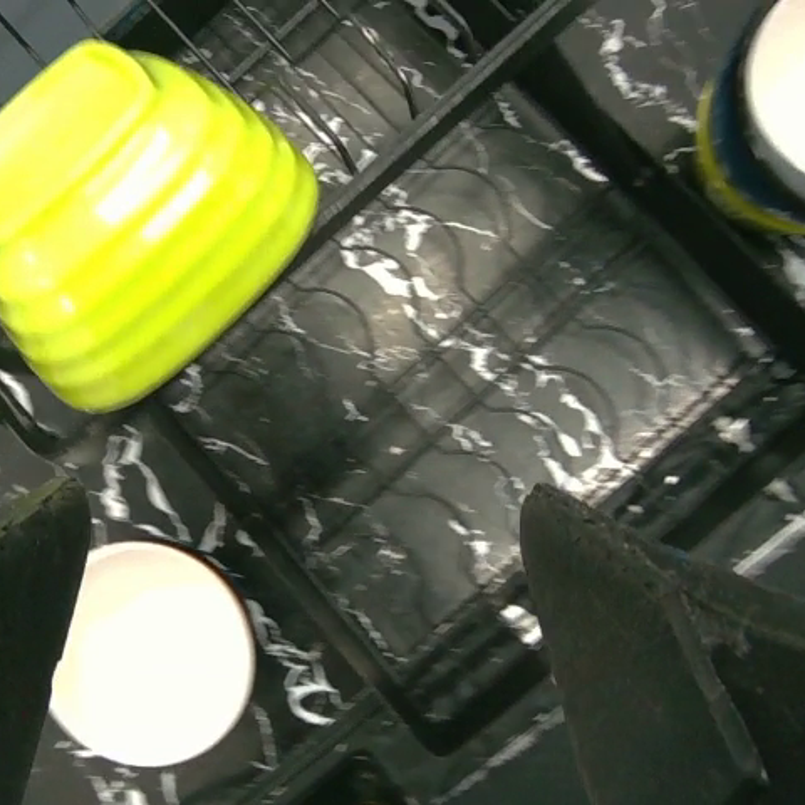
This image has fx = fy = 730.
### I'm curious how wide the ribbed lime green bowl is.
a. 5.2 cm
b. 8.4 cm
b

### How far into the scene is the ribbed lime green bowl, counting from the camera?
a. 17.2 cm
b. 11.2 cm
a

